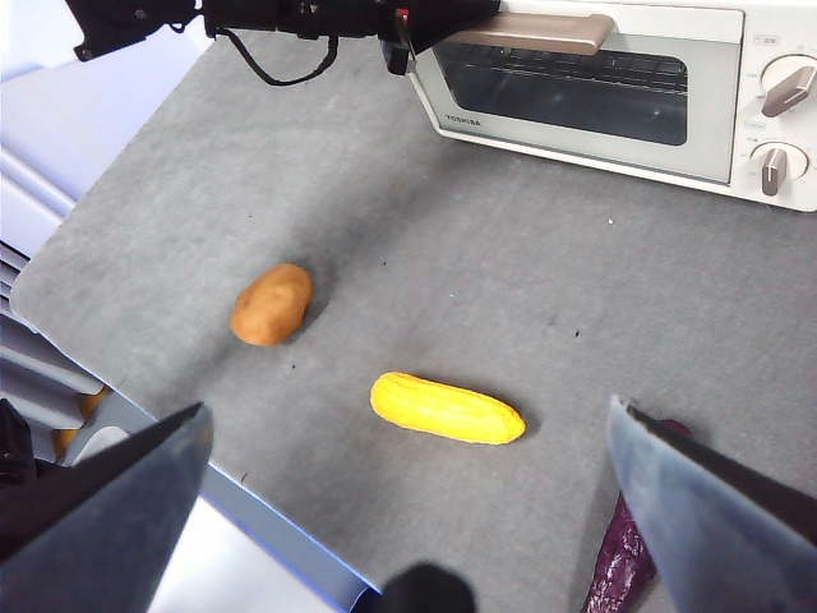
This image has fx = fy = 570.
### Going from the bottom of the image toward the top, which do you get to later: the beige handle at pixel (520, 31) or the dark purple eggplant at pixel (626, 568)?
The beige handle

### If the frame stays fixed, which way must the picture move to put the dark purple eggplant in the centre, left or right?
Left

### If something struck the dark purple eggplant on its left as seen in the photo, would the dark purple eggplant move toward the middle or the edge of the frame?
The edge

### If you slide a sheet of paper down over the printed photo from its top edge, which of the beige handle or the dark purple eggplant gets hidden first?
The beige handle

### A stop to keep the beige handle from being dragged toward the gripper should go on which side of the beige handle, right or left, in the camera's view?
Left

